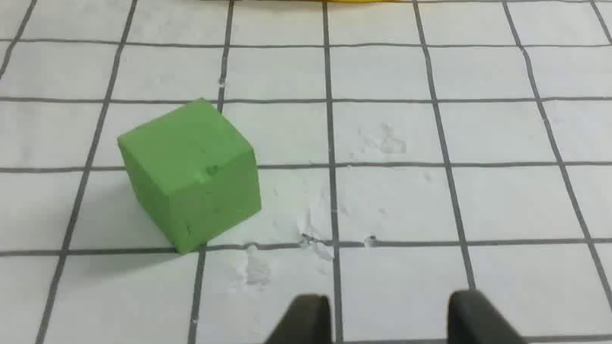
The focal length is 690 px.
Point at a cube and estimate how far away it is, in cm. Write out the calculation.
Pixel: (188, 154)
Opposite edges: (162, 115), (227, 229)
Size in pixels = sqrt((227 - 162)^2 + (229 - 115)^2) = 131 px
True size: about 4.7 cm
Depth = focal length * true size / size in pixels = 690 * 4.7 / 131 = 24.8 cm
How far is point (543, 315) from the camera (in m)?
0.237
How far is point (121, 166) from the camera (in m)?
0.276
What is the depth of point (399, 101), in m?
0.310
